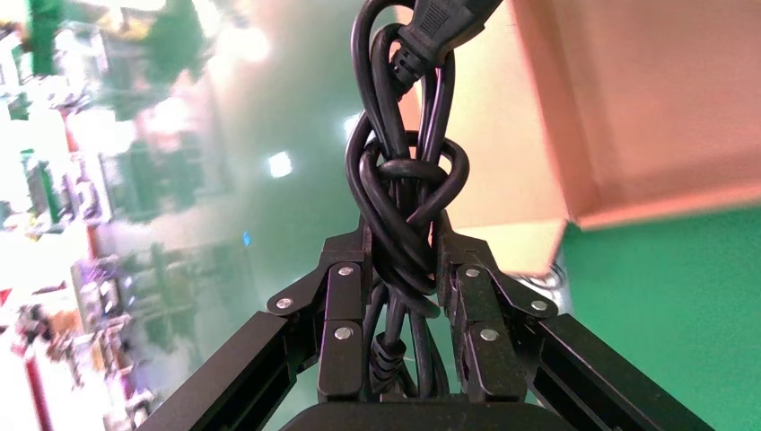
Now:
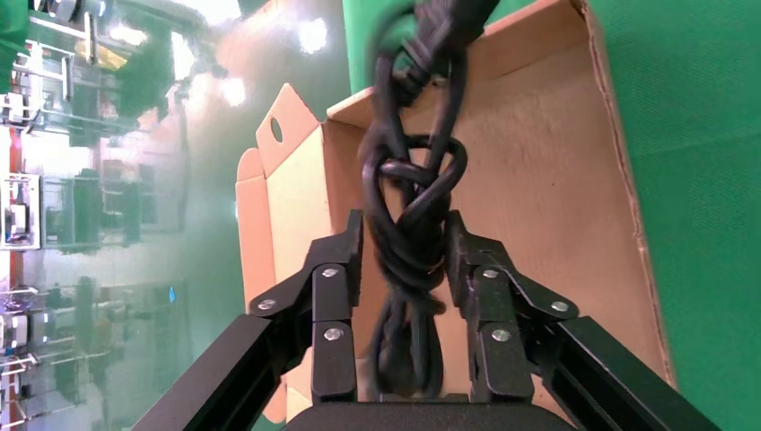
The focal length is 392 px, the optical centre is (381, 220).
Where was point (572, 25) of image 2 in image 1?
out of view
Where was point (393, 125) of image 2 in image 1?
moved
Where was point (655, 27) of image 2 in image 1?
out of view
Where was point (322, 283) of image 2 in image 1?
on the gripper
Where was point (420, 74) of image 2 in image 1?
moved
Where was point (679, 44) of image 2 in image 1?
out of view
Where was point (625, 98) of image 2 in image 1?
out of view
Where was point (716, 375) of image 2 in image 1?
out of view
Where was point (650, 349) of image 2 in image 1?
out of view
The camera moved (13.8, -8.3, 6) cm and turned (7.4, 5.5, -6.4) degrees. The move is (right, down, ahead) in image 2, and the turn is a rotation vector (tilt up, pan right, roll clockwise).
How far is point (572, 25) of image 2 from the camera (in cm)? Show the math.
In image 1: out of view, so can't triangulate
Depth ≈ 20.5 cm
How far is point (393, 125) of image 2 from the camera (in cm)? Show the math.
In image 1: it moved, so can't triangulate
Depth ≈ 14.6 cm
